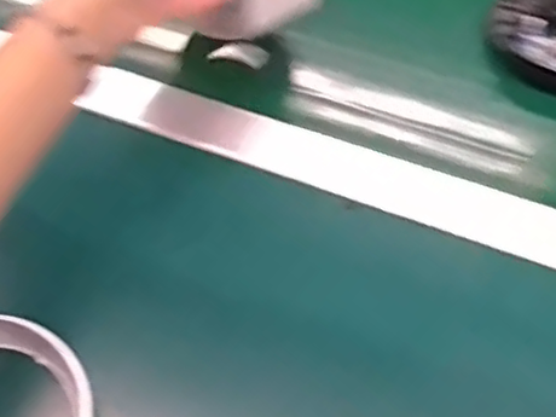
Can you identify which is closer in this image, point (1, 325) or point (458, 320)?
point (1, 325)

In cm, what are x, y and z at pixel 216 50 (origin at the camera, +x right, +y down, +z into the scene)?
(-4.7, -12.1, 61.5)

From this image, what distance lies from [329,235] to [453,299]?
0.299ft

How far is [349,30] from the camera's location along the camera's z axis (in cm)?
65.0

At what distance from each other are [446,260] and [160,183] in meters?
0.190

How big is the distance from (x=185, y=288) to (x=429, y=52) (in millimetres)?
302

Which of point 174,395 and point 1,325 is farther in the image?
point 174,395

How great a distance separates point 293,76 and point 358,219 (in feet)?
0.530

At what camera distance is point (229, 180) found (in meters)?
0.514

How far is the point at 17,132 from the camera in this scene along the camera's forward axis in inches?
14.67

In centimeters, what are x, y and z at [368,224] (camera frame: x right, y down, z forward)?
(5.6, 1.0, 52.4)

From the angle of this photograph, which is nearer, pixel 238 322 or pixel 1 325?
pixel 1 325

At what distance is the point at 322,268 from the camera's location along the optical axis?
0.531 m

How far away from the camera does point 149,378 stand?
52.7 cm

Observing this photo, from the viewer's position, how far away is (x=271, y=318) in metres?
0.537

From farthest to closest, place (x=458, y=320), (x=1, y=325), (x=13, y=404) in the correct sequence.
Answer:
(x=458, y=320)
(x=13, y=404)
(x=1, y=325)

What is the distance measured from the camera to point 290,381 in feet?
1.798

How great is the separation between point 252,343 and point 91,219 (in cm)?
13.8

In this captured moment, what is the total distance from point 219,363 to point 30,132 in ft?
0.752

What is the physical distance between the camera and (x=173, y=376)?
531 millimetres

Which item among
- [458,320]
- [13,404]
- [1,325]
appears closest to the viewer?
[1,325]

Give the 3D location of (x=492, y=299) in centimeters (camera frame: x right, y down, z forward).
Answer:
(13.5, 5.8, 53.3)

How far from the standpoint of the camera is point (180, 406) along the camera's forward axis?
0.536 metres
